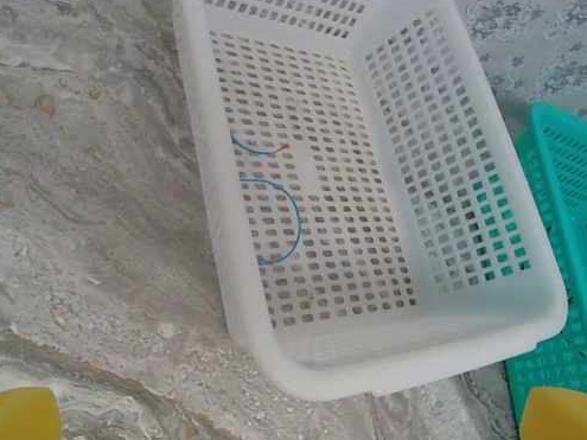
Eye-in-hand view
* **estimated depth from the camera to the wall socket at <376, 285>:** can't see any wall socket
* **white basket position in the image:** <396, 357>
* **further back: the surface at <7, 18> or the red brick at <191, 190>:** can't see any red brick
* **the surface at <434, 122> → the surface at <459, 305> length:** 161 mm
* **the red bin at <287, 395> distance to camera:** red bin not found
